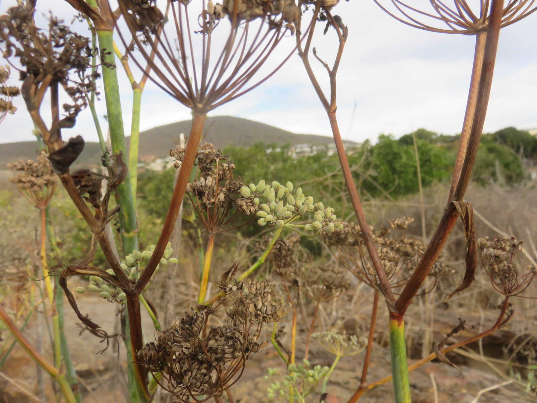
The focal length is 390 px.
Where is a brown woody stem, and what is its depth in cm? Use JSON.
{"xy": [360, 214], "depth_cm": 24.2}
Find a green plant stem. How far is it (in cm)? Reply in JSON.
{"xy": [117, 138], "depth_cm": 23.2}
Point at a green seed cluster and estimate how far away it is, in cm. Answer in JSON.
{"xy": [129, 270], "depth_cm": 21.7}
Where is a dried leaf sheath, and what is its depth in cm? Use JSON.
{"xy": [470, 245], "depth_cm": 20.7}
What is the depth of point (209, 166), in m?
0.249
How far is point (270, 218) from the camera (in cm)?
23.9
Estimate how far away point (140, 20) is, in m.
0.173
